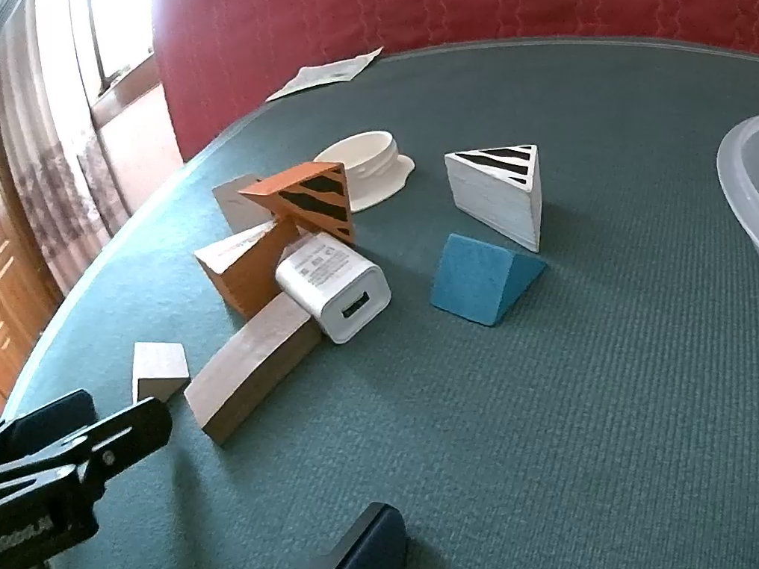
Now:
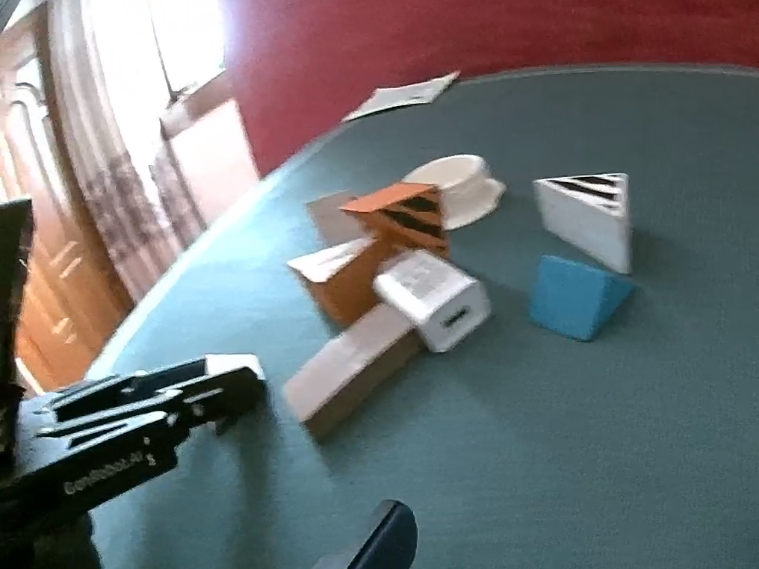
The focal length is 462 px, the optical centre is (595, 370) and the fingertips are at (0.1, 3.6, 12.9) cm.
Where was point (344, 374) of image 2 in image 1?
[242, 370]
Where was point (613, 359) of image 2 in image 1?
[521, 344]
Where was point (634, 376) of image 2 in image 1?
[541, 365]
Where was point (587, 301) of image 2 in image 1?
[493, 282]
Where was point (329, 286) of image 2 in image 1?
[228, 277]
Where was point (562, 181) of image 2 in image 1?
[470, 155]
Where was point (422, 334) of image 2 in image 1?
[320, 324]
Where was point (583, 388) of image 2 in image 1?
[485, 380]
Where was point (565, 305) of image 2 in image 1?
[470, 288]
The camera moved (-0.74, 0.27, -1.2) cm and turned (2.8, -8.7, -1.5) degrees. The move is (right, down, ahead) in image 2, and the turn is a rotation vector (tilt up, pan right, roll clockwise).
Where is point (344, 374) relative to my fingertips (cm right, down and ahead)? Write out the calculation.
In image 1: (242, 370)
Lens distortion: too large to triangulate
Depth by eye ≈ 15.4 cm
Right of the camera ≈ -9.4 cm
Down from the camera ≈ 0.1 cm
From the fingertips = (right, down, depth) - fingertips = (-9.4, 0.1, 15.4) - (0.1, 3.6, 12.9) = (-9.5, -3.5, 2.5) cm
If I closed now, would that point be between the fingertips? no
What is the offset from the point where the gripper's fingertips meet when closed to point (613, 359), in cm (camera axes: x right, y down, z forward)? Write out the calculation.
In image 1: (521, 344)
Lens distortion: small
Corrected for the turn = (521, 344) rotated by (-2.8, 8.7, 1.5) degrees = (592, 366)
Shift in x = 592 - 613 = -21 px
Pixels from centre = 592 - 595 = -3 px
Depth = (focal length * move right - pixels from centre * move ahead) / shift = (462 * (-0.74) - (-3) * (-1.2)) / (-21) = (-341.88 - 3.6) / (-21) = -345.48 / (-21) = 16.5 cm
Right of the camera = (x - centre x) * depth / focal length = (613 - 595) * 16.5 / 462 = 0.6 cm
Down from the camera = (y - centre y) * depth / focal length = (359 - 370) * 16.5 / 462 = -0.4 cm
From the fingertips = (right, down, depth) - fingertips = (0.6, -0.4, 16.5) - (0.1, 3.6, 12.9) = (0.5, -4.0, 3.6) cm
If I closed now, would that point be between the fingertips? no
